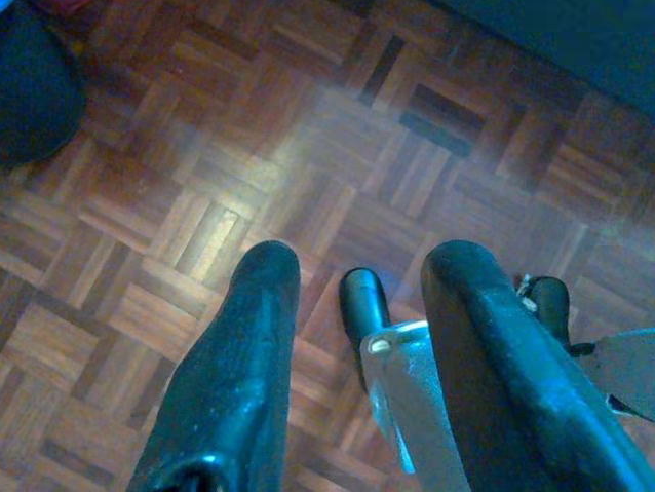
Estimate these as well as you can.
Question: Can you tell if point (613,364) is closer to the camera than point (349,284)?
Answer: yes

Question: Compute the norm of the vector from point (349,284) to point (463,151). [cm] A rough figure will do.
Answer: 28cm

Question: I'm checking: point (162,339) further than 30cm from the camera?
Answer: yes

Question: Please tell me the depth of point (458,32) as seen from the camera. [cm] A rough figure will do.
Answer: 66cm

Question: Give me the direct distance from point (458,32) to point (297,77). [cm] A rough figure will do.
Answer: 27cm

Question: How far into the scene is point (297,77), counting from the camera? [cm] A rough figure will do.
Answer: 65cm

